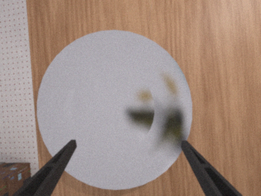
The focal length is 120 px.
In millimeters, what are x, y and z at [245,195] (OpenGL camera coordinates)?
(188, -160, -197)

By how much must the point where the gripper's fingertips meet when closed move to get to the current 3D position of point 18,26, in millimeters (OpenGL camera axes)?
(-1144, 765, -1131)

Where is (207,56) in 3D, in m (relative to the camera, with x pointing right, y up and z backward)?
(0.128, 0.069, -0.201)

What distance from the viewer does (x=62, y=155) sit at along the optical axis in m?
0.077

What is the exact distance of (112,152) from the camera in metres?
0.218

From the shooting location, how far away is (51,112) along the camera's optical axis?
222 millimetres

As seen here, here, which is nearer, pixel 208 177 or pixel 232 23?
pixel 208 177

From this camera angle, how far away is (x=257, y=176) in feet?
0.638

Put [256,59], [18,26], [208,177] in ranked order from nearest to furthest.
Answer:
1. [208,177]
2. [256,59]
3. [18,26]

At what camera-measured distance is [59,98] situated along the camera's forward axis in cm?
22.3

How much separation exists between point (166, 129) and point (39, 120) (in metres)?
0.227

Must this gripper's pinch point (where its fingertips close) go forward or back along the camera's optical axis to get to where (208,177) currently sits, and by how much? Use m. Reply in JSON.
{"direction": "back", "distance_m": 0.030}

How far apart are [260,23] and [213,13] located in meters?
0.072

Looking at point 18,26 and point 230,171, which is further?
point 18,26

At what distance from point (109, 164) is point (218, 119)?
20.2 cm

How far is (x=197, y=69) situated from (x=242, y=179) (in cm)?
19.5

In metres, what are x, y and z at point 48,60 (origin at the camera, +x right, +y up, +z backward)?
(-0.161, 0.072, -0.236)

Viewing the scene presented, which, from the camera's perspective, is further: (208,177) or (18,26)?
(18,26)

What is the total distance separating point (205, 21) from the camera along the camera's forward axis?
0.657 ft

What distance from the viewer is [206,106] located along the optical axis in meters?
0.202

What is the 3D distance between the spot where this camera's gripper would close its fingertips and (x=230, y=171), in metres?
0.216

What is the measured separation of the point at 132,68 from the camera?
21.0cm

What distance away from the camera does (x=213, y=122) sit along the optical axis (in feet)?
0.660

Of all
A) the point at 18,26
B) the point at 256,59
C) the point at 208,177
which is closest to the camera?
the point at 208,177

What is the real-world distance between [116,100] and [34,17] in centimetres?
23.3

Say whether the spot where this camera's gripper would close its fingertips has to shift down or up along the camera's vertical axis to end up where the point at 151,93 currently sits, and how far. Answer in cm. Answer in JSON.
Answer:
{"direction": "up", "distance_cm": 4.3}

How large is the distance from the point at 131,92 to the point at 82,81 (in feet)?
0.308
